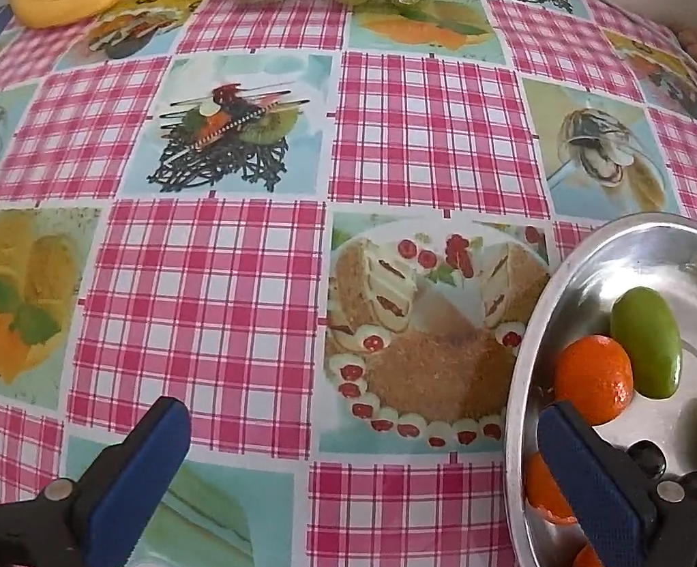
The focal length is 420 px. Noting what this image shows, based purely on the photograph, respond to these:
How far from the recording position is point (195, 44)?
0.261m

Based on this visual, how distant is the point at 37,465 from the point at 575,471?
23.0 centimetres

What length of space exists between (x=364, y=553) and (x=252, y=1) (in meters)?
0.369

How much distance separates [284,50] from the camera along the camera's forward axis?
0.257 meters

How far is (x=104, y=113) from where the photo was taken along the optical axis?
23.7 cm

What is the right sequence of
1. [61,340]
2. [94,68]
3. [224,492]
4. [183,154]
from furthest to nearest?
[94,68] > [183,154] > [61,340] > [224,492]

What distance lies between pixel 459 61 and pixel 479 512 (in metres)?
0.278

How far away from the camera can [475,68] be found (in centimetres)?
25.7

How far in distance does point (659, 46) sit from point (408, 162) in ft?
1.214

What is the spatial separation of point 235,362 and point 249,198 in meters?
0.086

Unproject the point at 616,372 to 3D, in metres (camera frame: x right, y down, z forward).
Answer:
(0.114, 0.039, 0.150)

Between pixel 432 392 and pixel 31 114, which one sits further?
pixel 31 114

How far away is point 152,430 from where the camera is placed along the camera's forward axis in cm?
8.6

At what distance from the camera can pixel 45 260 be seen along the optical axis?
197 millimetres

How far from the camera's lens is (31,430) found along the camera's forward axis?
162 mm

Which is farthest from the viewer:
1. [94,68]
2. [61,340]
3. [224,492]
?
[94,68]

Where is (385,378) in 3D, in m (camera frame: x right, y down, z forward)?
(0.016, 0.042, 0.182)

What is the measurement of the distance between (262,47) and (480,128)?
16.0 cm

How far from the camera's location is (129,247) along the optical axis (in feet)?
0.660

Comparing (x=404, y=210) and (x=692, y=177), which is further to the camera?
(x=692, y=177)

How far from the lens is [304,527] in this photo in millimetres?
155

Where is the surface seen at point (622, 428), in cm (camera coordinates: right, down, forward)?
(13.9, 7.5, 17.2)

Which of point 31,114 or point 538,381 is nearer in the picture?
point 538,381
